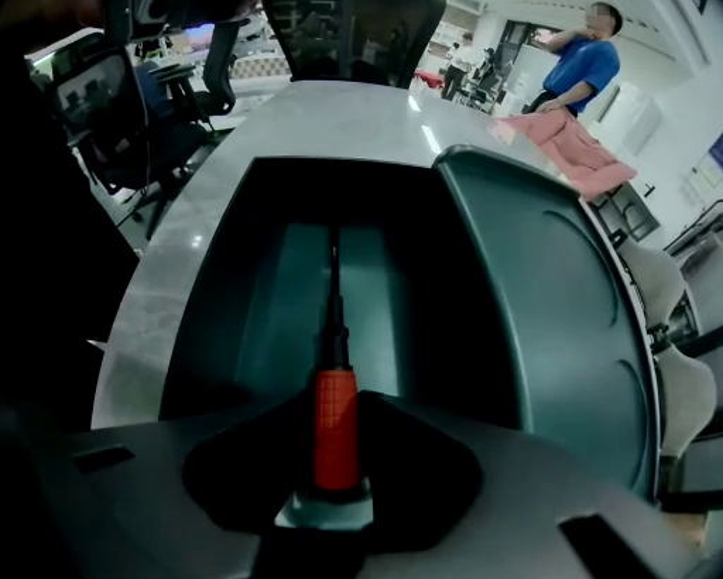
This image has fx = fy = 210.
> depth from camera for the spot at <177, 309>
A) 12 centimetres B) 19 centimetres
A
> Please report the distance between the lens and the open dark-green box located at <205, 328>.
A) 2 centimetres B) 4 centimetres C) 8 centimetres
C
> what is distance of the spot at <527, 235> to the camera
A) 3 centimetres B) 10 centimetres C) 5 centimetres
B
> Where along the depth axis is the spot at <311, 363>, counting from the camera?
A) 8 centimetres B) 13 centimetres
B
